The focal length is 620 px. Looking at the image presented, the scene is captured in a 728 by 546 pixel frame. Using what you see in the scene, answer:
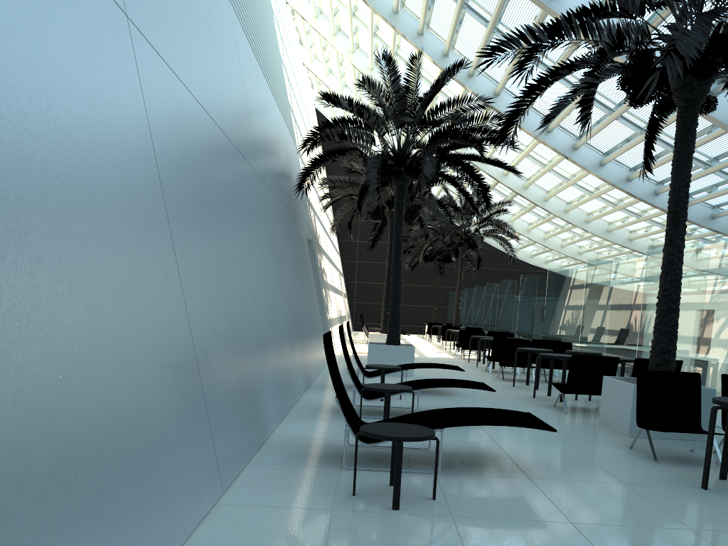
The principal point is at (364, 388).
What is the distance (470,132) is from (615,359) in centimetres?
614

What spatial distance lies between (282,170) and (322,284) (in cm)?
603

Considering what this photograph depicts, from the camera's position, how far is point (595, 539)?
13.0 feet

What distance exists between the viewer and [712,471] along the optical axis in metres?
5.98

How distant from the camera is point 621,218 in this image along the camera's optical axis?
945 inches

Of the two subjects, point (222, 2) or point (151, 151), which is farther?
point (222, 2)

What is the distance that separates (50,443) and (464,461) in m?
4.15

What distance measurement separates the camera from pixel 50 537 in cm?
222

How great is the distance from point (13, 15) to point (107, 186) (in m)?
0.86

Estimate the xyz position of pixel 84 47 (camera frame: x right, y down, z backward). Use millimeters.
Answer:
(-1477, -1800, -3272)

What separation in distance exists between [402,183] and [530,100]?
5.24 m

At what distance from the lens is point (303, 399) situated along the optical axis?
30.1 ft

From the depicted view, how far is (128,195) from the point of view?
3557mm

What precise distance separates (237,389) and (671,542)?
3.53 m

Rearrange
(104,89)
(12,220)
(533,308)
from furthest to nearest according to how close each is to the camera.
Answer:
(533,308) > (104,89) > (12,220)

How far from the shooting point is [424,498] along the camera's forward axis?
4.64 meters

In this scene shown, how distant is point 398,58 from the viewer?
2148 cm

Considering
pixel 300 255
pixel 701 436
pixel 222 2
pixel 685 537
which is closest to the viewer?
pixel 685 537

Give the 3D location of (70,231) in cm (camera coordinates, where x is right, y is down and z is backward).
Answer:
(-131, -70, -277)

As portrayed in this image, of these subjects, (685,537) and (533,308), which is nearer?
(685,537)

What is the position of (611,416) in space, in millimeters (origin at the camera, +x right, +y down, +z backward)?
(3237, 366, -8121)

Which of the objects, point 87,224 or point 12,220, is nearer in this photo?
point 12,220

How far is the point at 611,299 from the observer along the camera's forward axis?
1275 centimetres
